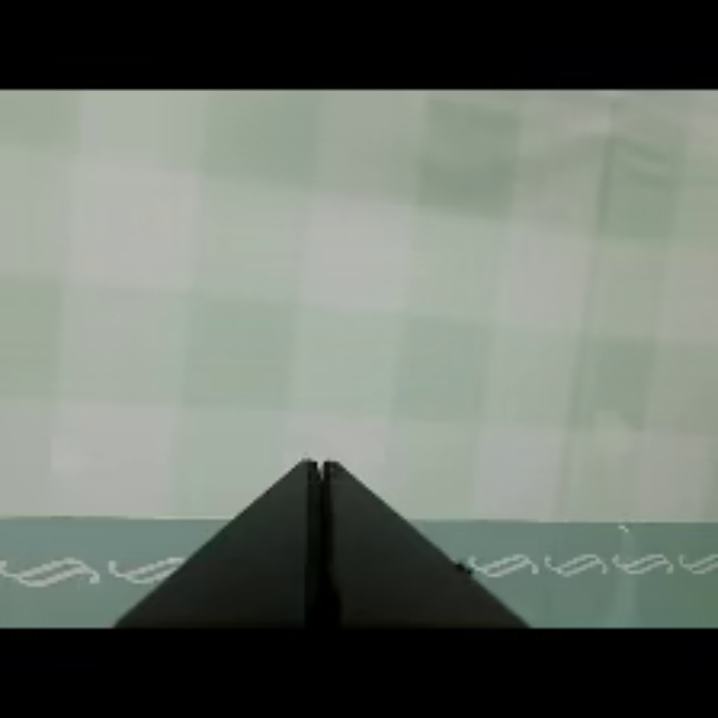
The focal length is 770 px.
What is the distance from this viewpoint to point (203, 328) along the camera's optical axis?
0.265m

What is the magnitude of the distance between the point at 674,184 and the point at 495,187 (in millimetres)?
84

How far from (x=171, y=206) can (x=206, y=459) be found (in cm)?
8.8

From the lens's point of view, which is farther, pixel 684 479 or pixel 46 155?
pixel 684 479

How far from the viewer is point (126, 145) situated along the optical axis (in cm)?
25.1

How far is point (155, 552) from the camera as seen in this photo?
0.878ft

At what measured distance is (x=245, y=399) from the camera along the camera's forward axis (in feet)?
0.893

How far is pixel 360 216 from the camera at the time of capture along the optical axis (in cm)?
27.9

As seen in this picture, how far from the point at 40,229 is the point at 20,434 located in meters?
0.067

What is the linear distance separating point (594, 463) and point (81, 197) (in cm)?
22.5

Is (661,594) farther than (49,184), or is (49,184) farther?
(661,594)

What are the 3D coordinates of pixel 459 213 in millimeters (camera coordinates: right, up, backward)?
(47, 60, -291)

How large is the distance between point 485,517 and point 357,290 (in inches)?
4.18

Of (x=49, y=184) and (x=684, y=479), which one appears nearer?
(x=49, y=184)

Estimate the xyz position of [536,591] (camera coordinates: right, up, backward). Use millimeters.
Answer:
(84, -92, -320)

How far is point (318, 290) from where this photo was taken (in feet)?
0.907

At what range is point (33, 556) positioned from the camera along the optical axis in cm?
25.5

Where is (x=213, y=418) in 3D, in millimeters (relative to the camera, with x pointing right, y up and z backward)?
(-42, -16, -269)

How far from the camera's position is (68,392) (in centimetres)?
25.3

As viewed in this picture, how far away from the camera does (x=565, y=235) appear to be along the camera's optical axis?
30.6 centimetres

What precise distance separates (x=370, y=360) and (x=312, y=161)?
74 mm
